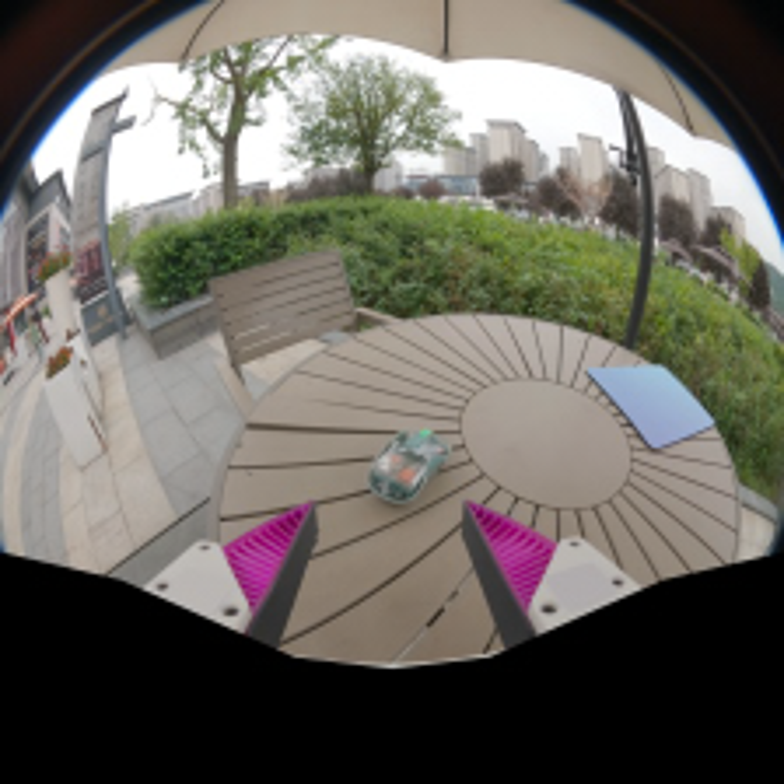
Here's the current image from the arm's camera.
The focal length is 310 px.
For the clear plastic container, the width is 56 millimeters.
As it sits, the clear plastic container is 26 millimeters tall.
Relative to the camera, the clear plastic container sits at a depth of 291 millimeters.
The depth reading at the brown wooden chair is 956 millimeters.
